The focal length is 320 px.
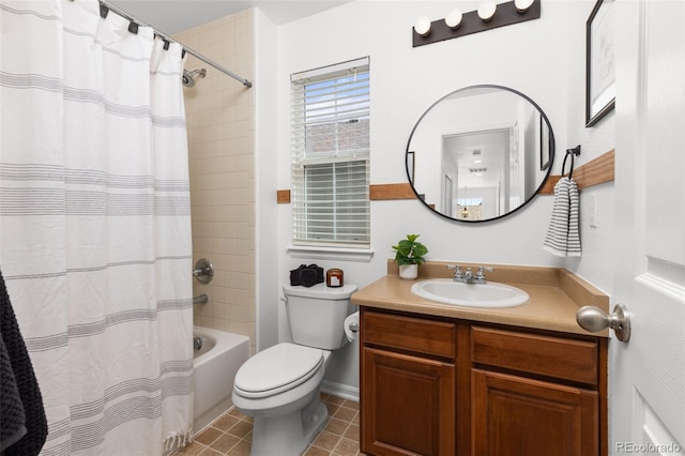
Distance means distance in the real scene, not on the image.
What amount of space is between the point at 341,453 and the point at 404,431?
0.42 m

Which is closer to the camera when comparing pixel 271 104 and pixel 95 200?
pixel 95 200

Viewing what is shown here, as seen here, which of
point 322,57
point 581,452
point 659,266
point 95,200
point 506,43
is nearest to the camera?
point 659,266

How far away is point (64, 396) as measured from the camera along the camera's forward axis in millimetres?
1099

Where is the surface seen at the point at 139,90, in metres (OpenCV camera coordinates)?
(-0.90, -0.61, 1.41)

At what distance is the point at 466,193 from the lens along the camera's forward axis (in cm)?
170

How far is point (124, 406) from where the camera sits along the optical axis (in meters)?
1.34

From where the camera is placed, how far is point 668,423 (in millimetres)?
413

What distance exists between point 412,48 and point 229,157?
130 centimetres

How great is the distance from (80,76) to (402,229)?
1.59m

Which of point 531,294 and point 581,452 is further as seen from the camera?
point 531,294

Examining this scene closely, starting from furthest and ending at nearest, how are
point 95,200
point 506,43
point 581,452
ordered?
point 506,43
point 95,200
point 581,452

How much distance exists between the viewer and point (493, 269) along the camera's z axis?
1.61m

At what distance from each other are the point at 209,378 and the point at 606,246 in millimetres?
1899

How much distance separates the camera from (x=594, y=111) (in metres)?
1.13

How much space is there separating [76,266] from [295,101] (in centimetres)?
157

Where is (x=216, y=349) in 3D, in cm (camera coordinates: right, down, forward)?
(-74, 72, 187)

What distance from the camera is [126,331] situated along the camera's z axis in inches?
53.1

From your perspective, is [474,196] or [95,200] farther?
[474,196]

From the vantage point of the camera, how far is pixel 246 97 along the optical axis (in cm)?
201

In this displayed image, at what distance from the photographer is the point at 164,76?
1556 millimetres

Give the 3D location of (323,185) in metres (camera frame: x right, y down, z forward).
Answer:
(-0.13, -0.29, 2.14)

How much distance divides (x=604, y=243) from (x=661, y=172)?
0.74 m
